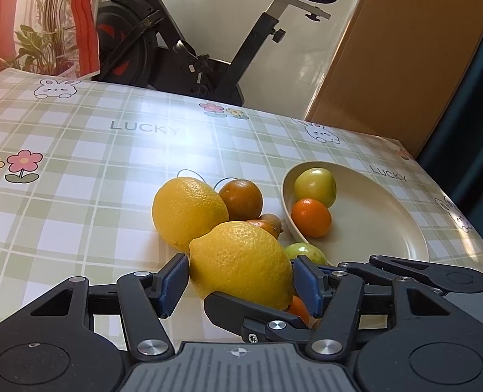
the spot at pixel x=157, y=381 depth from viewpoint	0.049 m.
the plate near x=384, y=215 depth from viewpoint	0.354 m.
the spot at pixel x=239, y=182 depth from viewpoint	0.262 m.
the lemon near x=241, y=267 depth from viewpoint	0.139 m.
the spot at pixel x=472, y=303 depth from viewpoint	0.108 m.
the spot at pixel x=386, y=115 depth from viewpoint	0.651 m.
